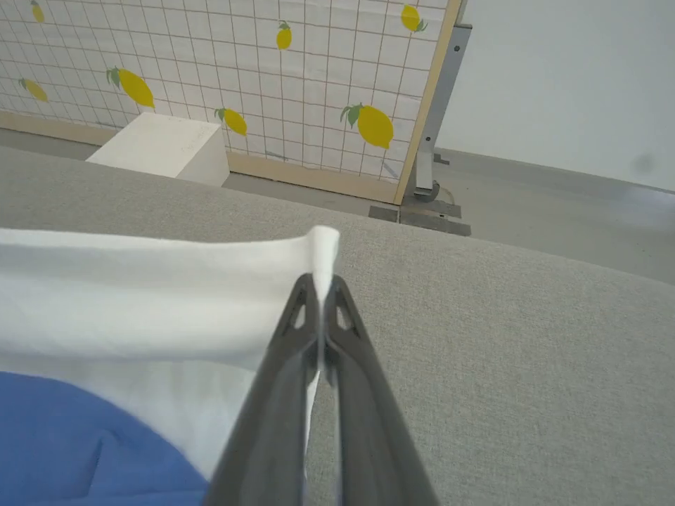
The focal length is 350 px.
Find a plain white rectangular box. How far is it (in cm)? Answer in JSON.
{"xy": [168, 146], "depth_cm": 80.3}
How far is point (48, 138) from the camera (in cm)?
107.6
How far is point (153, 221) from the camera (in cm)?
32.3
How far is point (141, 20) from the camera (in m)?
0.728
